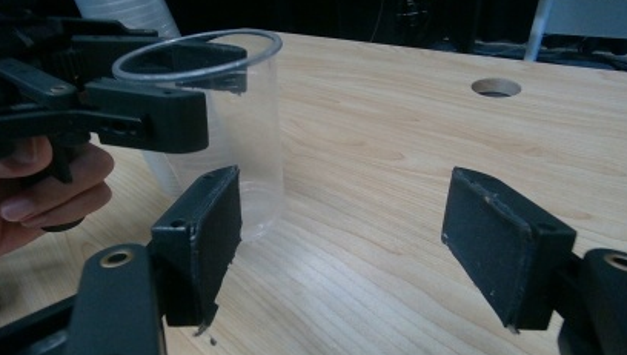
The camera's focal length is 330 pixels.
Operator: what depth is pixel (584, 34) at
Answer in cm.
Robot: about 131.5 centimetres
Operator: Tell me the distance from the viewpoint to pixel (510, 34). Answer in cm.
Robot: about 189.3 centimetres
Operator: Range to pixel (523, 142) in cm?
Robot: about 29.0 centimetres
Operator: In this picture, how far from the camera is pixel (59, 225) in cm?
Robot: about 19.5 centimetres
